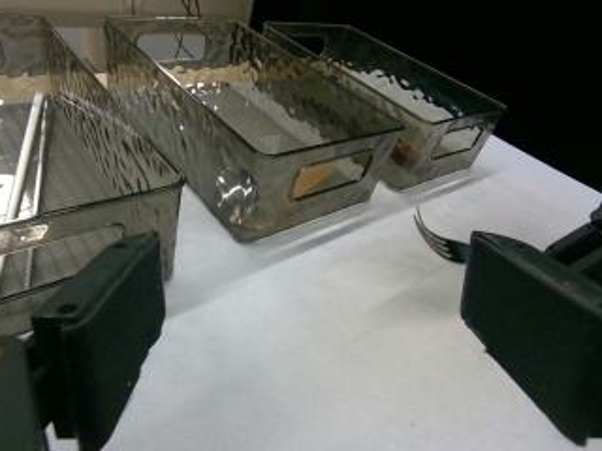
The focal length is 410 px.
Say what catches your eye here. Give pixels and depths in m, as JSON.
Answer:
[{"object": "bins", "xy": [260, 113], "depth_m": 0.466}]

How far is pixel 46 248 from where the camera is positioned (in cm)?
24.5

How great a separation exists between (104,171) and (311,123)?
0.677 feet

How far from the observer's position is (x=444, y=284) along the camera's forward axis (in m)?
0.318

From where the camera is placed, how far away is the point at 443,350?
26.7cm

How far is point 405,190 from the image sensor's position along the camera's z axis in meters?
0.414

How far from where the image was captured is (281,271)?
0.285 m

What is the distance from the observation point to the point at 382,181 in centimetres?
41.5

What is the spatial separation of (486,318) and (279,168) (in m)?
0.186

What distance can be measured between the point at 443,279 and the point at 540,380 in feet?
0.825

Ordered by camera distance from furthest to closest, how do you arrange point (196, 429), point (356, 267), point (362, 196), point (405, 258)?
point (362, 196)
point (405, 258)
point (356, 267)
point (196, 429)

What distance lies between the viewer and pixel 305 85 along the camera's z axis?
411 millimetres

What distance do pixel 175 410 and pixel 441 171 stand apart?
358mm

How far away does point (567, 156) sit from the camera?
74.0 cm

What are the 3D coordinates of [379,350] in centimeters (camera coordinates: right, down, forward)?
(4.8, 7.7, 25.4)

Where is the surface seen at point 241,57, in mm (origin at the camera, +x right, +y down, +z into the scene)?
(-70, -199, 479)

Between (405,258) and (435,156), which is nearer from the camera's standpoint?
(405,258)

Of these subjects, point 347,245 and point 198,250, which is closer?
point 198,250
